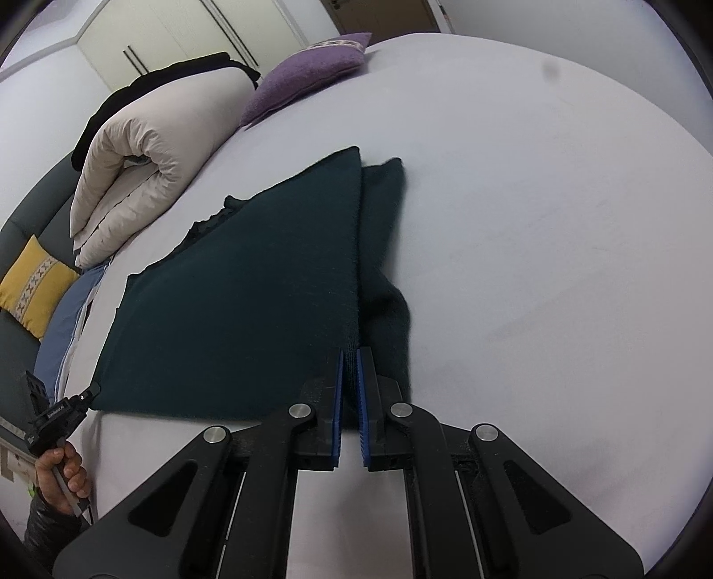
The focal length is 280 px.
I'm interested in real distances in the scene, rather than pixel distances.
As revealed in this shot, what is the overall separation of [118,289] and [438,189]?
811 mm

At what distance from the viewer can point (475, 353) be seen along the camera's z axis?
157 millimetres

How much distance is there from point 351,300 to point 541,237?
15.4 centimetres

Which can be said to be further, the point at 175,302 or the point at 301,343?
the point at 175,302

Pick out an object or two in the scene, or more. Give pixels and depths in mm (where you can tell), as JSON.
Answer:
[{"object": "blue pillow", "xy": [67, 321]}, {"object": "yellow cushion", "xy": [31, 285]}, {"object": "garment", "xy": [250, 285], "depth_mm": 244}]

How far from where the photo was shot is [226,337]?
229 mm

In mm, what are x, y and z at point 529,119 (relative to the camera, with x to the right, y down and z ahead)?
(224, -208, 241)

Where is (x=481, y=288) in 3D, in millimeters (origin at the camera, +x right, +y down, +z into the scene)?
(92, 1, 178)

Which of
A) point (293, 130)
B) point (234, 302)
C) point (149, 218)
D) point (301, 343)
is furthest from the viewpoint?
point (149, 218)

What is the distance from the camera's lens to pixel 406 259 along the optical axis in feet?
0.724

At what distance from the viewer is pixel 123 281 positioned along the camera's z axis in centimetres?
57.3

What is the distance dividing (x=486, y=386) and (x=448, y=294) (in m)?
0.072

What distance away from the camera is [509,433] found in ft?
0.395

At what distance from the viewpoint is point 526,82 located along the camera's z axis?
0.942ft

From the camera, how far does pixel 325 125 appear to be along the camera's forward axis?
46.8 cm

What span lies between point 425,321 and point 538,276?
0.289 ft

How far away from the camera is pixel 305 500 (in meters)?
0.145

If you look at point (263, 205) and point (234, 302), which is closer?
point (234, 302)
